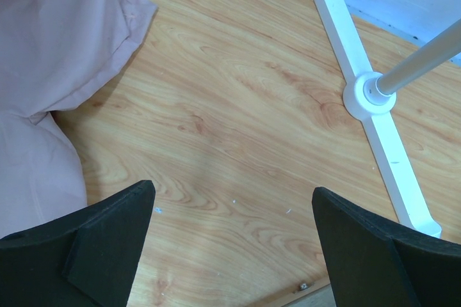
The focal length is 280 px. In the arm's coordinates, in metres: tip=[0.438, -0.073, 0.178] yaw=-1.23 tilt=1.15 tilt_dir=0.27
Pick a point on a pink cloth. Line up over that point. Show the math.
Pink cloth: at (44, 49)
Spot straight below the gripper: (207, 210)
Offset right in the picture ≈ -0.175 m
Offset up in the picture ≈ 0.150 m
Picture right, in the arm's axes = (cos(yaw), sin(yaw)) = (cos(-1.23), sin(-1.23)) = (0.334, -0.942)
Picture up, in the arm's axes = (-sin(yaw), cos(yaw)) = (0.942, 0.334)
Move = offset right × picture right + offset up × picture up = -0.175 × (0.334, -0.942) + 0.150 × (0.942, 0.334) = (0.083, 0.215) m
New position = tip + move = (0.438, -0.073) + (0.083, 0.215) = (0.521, 0.142) m
Distance to move = √(0.083² + 0.215²) = 0.230 m
Already lined up (within 0.02 m)? 0.230 ≥ 0.02, so no
